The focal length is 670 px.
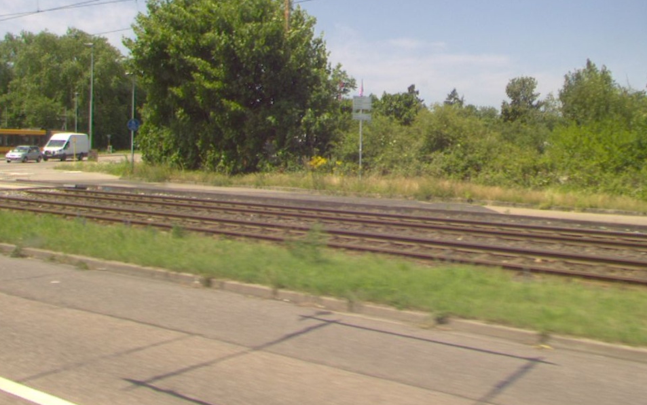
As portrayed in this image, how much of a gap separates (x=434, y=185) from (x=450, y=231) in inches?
386

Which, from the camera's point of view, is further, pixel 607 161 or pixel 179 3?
pixel 179 3

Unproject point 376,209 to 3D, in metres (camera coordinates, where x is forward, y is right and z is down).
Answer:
(18.42, 1.47, 0.18)

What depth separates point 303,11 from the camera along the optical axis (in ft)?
108

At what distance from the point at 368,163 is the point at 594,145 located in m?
9.09

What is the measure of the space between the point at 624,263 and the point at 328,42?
24159 millimetres

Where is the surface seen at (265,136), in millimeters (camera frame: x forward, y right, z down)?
(31390, -2680, -3010)

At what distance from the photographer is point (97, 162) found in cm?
4114

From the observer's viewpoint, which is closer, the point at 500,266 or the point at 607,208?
the point at 500,266

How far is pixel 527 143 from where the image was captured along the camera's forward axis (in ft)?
84.7

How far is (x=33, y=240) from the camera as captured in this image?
34.6 ft

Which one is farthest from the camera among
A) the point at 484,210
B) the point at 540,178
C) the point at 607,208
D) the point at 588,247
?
the point at 540,178

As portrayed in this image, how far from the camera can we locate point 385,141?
1099 inches

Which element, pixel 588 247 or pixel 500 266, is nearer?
pixel 500 266

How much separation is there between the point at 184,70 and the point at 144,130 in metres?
5.30

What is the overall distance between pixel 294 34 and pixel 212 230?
17.9m

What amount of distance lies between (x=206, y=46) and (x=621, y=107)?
18.3m

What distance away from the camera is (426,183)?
24.0 meters

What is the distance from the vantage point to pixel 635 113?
2235 centimetres

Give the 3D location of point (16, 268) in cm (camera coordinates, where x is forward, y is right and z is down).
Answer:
(907, -397, 81)

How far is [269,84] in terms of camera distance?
29787 mm

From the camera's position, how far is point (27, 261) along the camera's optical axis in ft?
31.5

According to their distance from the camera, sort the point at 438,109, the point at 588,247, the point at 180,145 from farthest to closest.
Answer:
1. the point at 180,145
2. the point at 438,109
3. the point at 588,247
